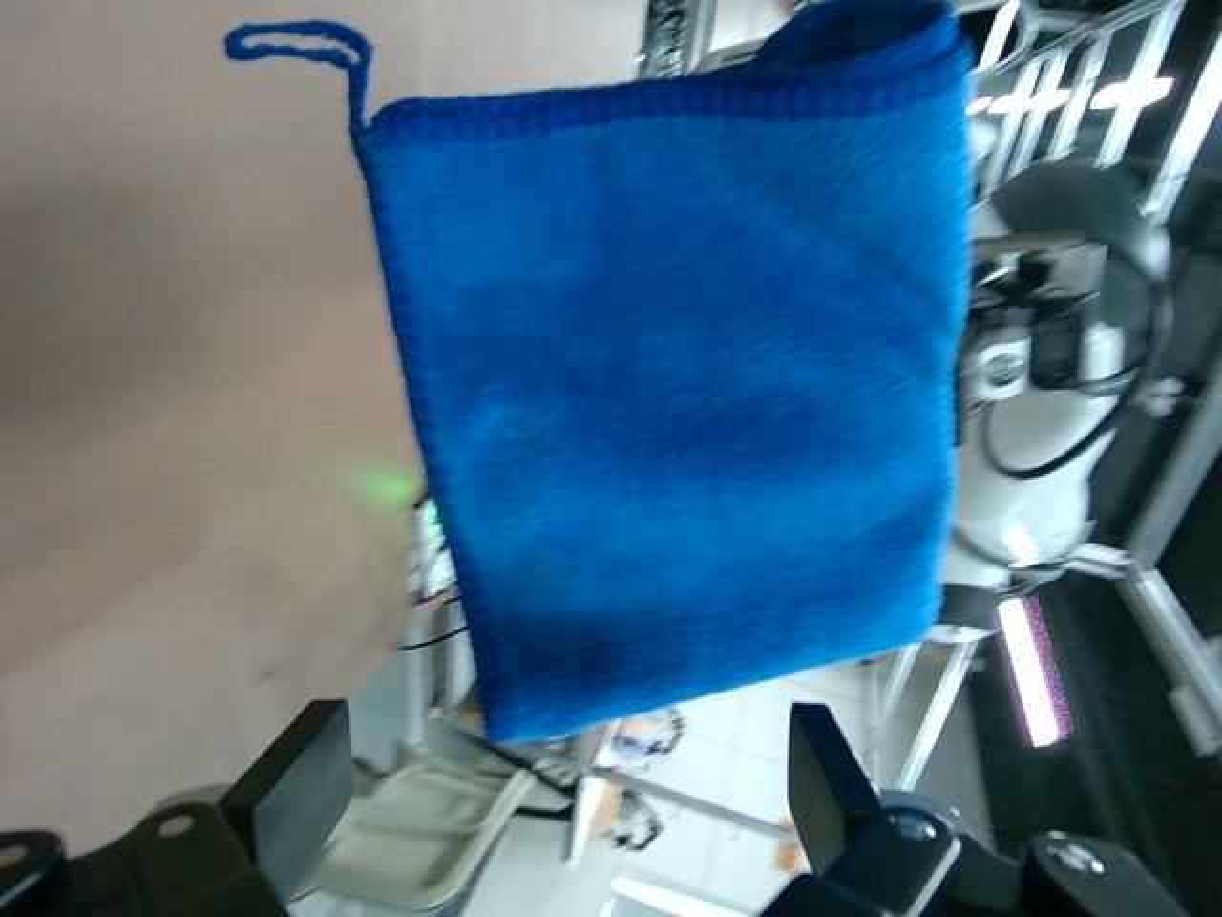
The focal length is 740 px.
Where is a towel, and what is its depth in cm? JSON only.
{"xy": [676, 295], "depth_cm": 14.6}
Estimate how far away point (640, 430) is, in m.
0.15
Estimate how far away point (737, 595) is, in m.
0.16
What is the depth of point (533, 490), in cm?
15.0
